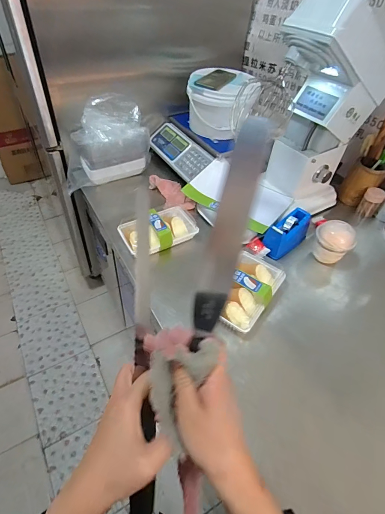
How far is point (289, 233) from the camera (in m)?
0.777
